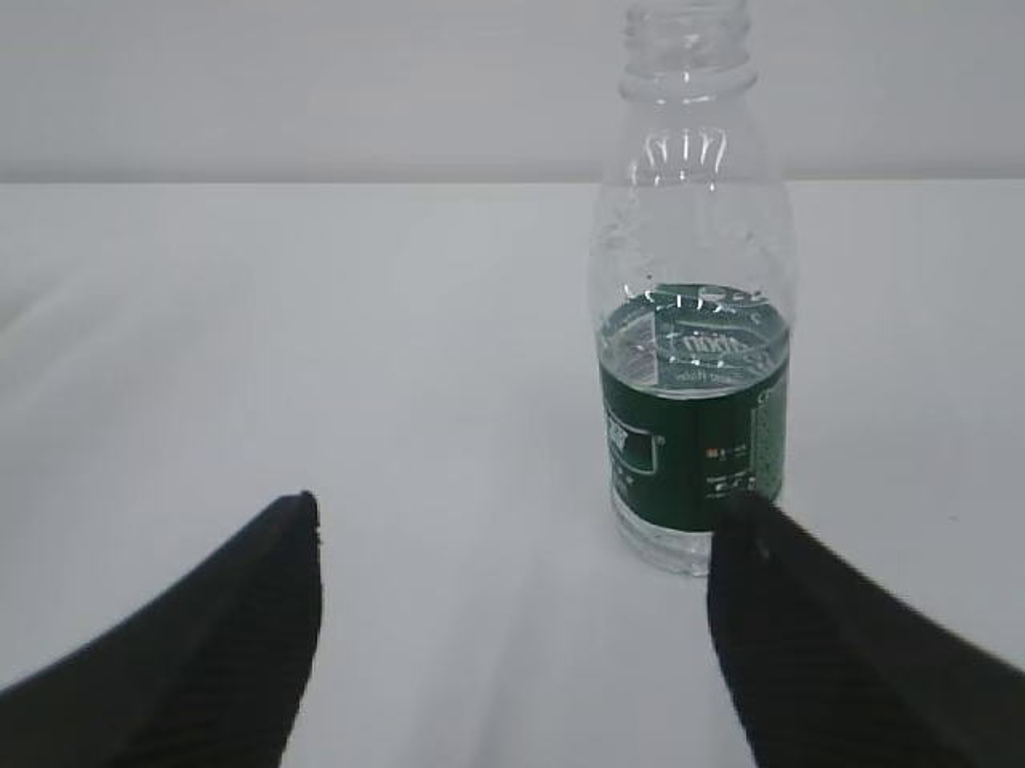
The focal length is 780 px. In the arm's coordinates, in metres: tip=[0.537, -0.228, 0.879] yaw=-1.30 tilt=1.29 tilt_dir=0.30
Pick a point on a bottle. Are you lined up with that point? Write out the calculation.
Bottle: pixel (692, 370)
Where the gripper would land if lowered straight down: below the picture
Offset right in the picture ≈ 0.048 m
Offset up in the picture ≈ 0.084 m
Picture right, in the arm's axes = (cos(yaw), sin(yaw)) = (cos(-1.30), sin(-1.30)) = (0.267, -0.964)
Picture up, in the arm's axes = (-sin(yaw), cos(yaw)) = (0.964, 0.267)
Move = offset right × picture right + offset up × picture up = 0.048 × (0.267, -0.964) + 0.084 × (0.964, 0.267) = (0.094, -0.024) m
Goal = tip + move = (0.537, -0.228) + (0.094, -0.024) = (0.631, -0.252) m
Length of the move = √(0.094² + (-0.024)²) = 0.097 m
Lined up (within 0.02 m)? 0.097 ≥ 0.02, so no
